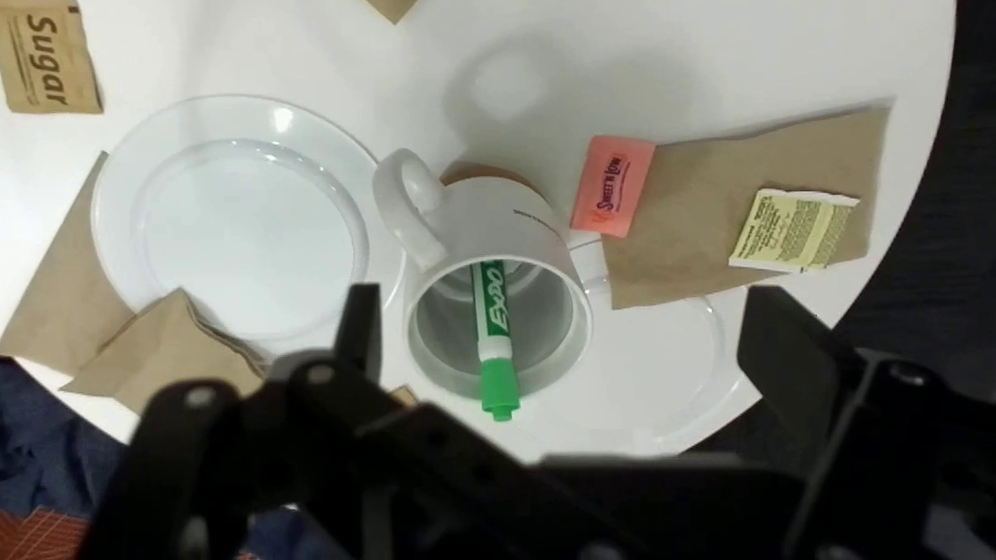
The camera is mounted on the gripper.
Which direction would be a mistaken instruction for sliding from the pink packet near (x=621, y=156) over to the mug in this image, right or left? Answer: right
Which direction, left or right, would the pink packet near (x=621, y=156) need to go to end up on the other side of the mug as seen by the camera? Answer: left
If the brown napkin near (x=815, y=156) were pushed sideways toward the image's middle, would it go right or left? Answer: left
